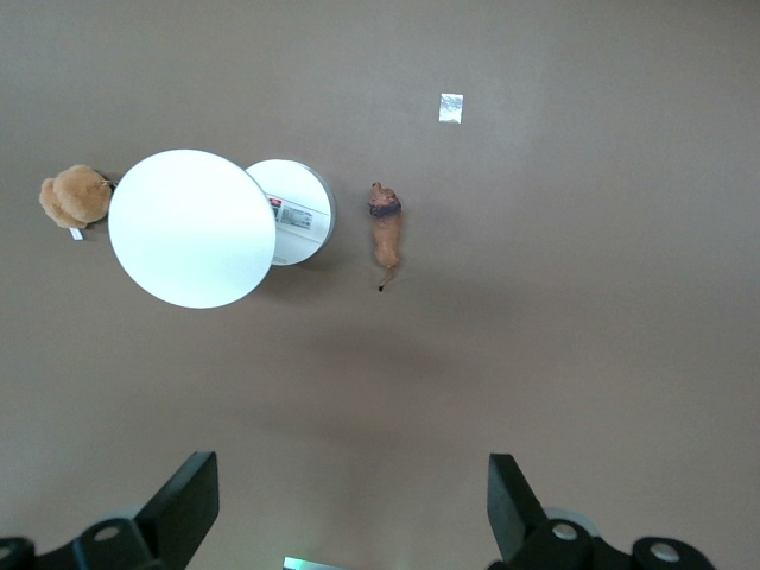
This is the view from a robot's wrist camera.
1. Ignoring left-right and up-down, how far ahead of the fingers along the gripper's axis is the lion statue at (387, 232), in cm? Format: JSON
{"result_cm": 35}
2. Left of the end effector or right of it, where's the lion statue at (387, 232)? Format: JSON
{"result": "right"}
